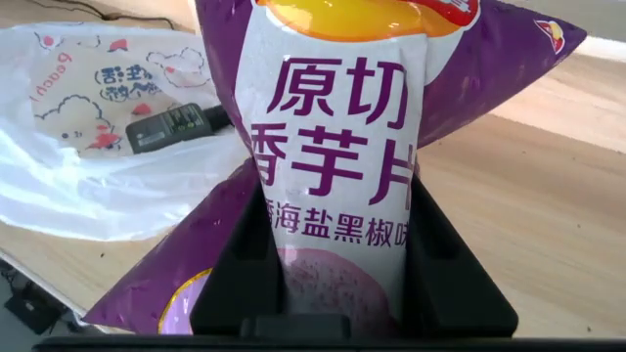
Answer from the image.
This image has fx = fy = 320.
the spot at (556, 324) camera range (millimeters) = 314
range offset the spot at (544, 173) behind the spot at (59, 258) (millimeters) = 114
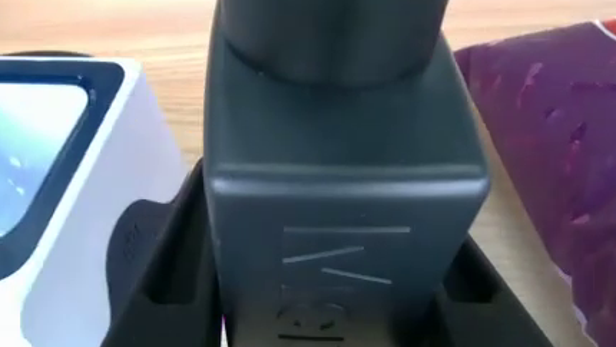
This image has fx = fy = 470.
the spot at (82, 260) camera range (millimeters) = 137
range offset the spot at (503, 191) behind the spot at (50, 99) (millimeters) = 39
